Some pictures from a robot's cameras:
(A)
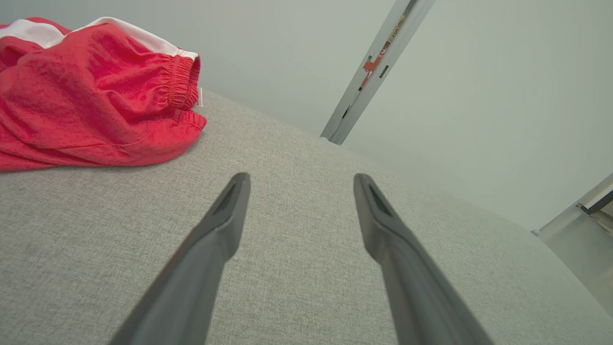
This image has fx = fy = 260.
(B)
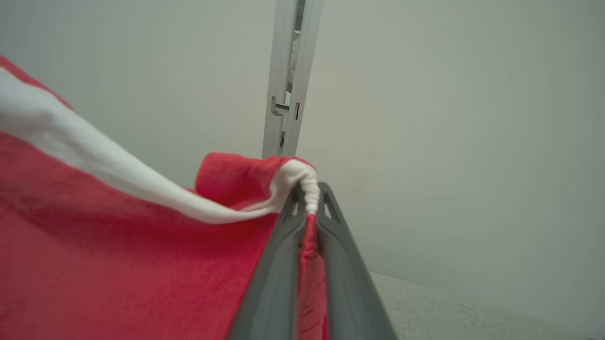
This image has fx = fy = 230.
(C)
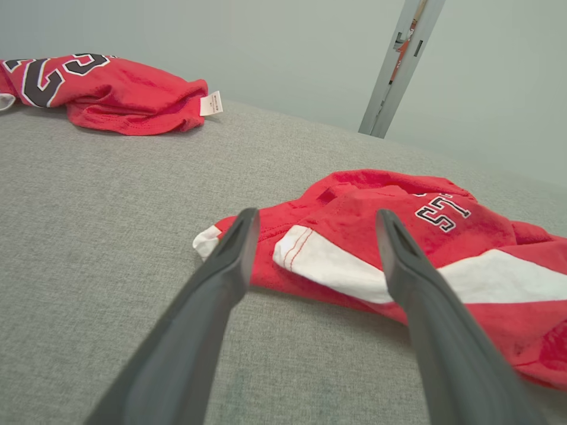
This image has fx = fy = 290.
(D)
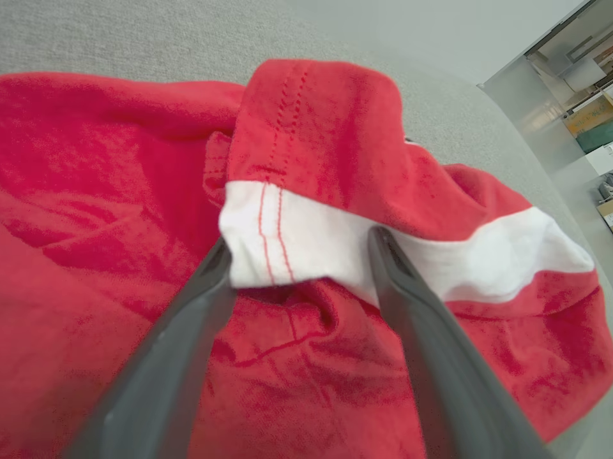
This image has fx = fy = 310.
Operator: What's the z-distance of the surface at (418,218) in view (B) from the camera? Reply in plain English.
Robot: Depth: 527 millimeters.
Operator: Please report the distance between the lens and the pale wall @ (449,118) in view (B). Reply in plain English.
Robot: Close to 441 millimeters.
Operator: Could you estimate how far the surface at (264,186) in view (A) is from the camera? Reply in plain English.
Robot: It's 286 millimeters away.
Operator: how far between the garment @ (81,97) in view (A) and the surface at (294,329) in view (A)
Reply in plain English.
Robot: 239 millimeters
